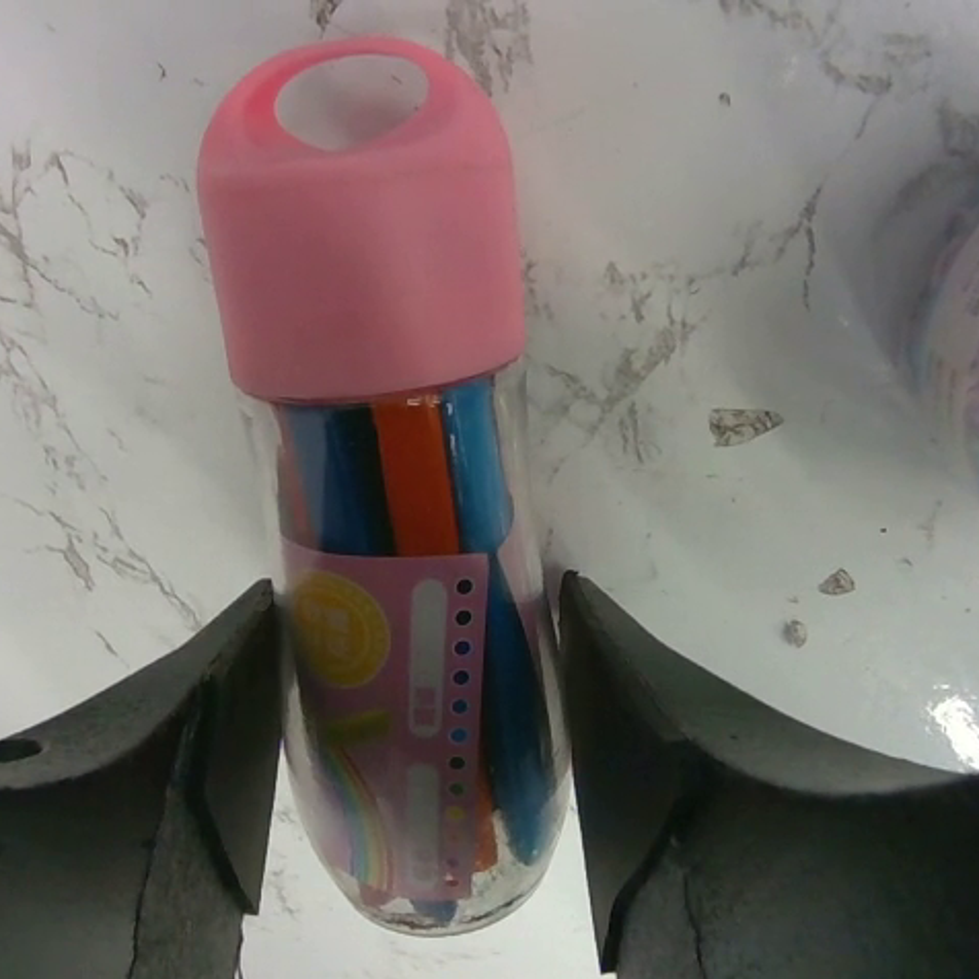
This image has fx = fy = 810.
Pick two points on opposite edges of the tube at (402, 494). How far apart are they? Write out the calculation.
Real size ≈ 14.2 cm
Opposite edges: (334, 41), (468, 930)
Apparent size = √((468 − 334)² + (930 − 41)²) = 899 px
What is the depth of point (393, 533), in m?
0.110
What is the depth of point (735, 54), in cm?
10.9
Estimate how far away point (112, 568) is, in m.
0.179
